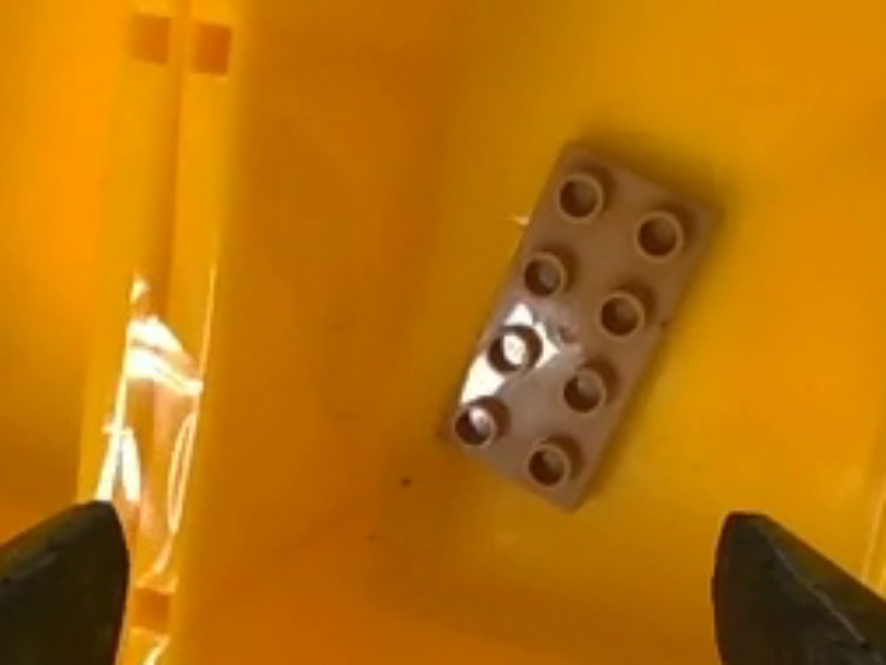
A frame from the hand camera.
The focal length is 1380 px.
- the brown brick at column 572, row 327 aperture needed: 31 mm
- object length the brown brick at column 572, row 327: 62 mm
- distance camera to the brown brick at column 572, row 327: 256 mm
